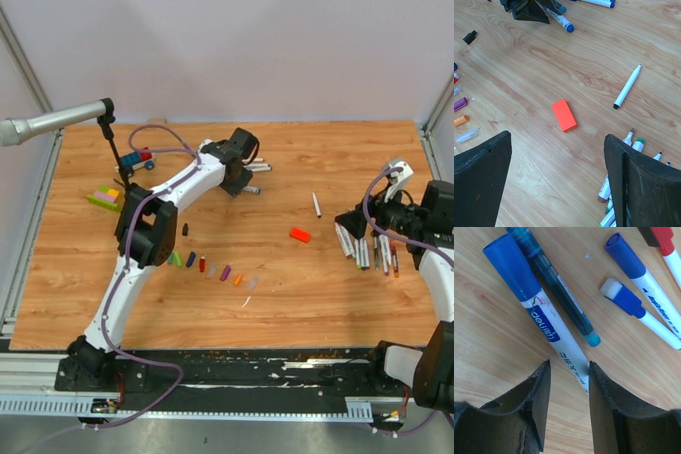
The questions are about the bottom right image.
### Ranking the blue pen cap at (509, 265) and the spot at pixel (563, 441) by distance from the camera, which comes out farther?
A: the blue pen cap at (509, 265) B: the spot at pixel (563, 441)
B

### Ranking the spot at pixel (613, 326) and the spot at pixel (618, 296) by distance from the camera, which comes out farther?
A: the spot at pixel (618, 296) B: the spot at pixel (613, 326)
B

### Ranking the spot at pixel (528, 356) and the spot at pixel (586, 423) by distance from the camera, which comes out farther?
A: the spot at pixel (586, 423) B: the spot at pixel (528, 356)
A

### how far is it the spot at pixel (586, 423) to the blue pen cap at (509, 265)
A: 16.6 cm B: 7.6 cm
A

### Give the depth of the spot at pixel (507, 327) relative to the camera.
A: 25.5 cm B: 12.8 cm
B

